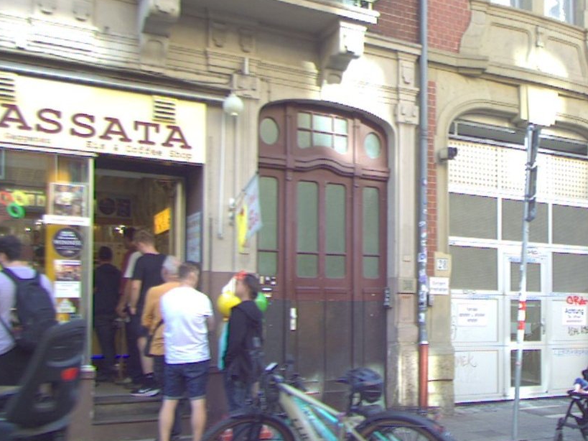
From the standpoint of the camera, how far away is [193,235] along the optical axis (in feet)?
26.2

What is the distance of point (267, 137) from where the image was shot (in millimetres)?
8343

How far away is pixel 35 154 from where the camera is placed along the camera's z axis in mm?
7930

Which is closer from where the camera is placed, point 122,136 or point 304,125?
point 122,136

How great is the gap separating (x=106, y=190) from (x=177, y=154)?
17.2 ft

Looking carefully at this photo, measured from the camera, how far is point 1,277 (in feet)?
20.1

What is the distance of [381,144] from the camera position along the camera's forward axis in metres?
8.93

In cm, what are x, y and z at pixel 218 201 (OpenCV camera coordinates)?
(-79, -19, 791)

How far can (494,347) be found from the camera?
9512mm

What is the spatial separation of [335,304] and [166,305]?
2.67 metres

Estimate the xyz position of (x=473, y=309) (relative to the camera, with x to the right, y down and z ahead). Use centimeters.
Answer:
(245, 115, 936)

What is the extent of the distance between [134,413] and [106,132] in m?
2.73

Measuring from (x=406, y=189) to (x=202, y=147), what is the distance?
8.44 ft

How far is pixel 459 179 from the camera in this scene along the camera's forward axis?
9501 millimetres

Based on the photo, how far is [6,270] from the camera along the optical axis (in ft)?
20.2

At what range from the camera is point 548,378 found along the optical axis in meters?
9.84

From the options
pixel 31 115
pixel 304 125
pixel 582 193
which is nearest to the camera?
pixel 31 115

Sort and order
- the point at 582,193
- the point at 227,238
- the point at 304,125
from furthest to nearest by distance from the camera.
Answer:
the point at 582,193 > the point at 304,125 > the point at 227,238

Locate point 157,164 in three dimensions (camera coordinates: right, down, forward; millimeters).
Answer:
(-1469, -576, 8136)

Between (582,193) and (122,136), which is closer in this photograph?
(122,136)

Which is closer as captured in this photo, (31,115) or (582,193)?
(31,115)

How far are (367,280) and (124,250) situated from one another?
9.48 feet

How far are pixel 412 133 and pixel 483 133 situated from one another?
1390mm
